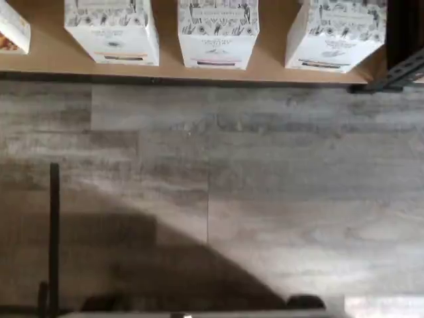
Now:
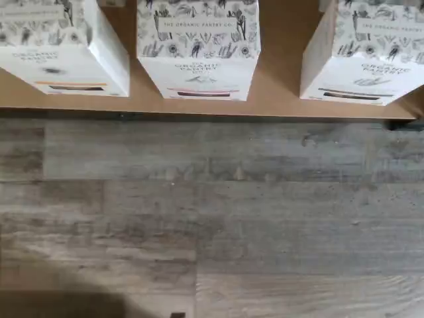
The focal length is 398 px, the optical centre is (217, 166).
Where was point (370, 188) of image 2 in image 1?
[336, 137]
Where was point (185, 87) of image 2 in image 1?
[204, 57]
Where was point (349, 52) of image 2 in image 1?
[316, 32]
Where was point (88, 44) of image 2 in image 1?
[145, 25]
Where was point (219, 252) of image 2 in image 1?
[225, 184]
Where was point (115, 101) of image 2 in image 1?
[148, 68]
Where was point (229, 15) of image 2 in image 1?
[239, 7]
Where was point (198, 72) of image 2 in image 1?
[216, 46]
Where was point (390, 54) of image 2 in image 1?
[343, 34]
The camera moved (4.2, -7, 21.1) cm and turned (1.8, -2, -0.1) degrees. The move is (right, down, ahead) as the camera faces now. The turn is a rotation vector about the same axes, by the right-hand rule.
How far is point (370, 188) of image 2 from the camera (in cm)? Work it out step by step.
Same point in image 1: (336, 137)
Lens distortion: small
With the camera's turn undone = (336, 137) rotated by (-1.8, 2, 0.1) degrees = (351, 150)
Shift in y = 150 - 188 = -38 px
Pixels from centre = 150 - 166 = -16 px
Depth = (focal length * move down - pixels from centre * move ahead) / shift = (398 * (-7) - (-16) * 21.1) / (-38) = (-2786 - (-337.6)) / (-38) = -2448.4 / (-38) = 64.4 cm
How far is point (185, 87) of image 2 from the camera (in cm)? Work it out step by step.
Same point in image 1: (204, 57)
Lens distortion: small
With the camera's turn undone = (204, 57) rotated by (-1.8, 2, 0.1) degrees = (218, 70)
Shift in x = 218 - 185 = 33 px
Pixels from centre = 218 - 217 = 1 px
Depth = (focal length * move right - pixels from centre * move ahead) / shift = (398 * 4.2 - 1 * 21.1) / 33 = (1671.6 - 21.1) / 33 = 1650.5 / 33 = 50.0 cm
